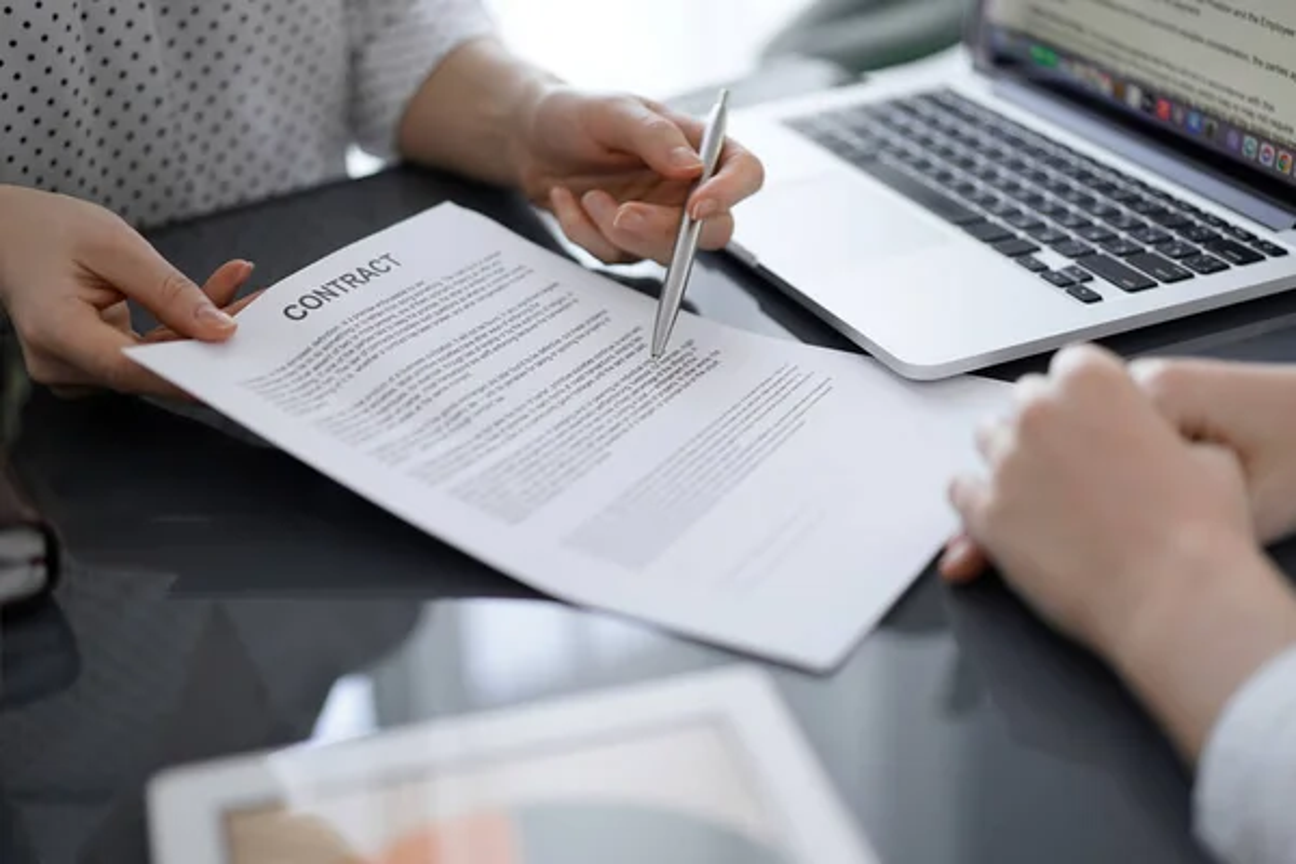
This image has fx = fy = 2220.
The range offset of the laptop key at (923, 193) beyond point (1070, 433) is 26.1 centimetres.
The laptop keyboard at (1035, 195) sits 101.5 centimetres from the camera.
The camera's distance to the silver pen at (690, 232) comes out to 93.7 centimetres.
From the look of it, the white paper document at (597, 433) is 84.3 centimetres from the camera.
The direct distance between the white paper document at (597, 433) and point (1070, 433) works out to 18.2 centimetres.
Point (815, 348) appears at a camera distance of 91.2 centimetres.
